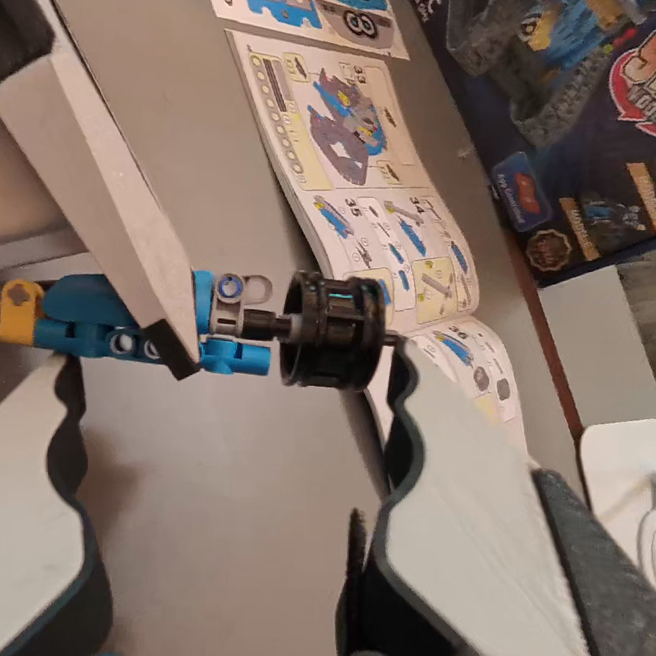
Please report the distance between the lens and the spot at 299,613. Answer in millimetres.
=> About 208 millimetres.
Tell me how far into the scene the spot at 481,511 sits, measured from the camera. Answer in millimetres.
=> About 82 millimetres.
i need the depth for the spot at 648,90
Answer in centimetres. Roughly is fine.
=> About 36 centimetres.
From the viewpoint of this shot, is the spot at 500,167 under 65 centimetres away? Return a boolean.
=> True
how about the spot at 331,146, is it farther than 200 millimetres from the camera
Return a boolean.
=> True
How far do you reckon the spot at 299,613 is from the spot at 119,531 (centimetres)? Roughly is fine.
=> About 9 centimetres.
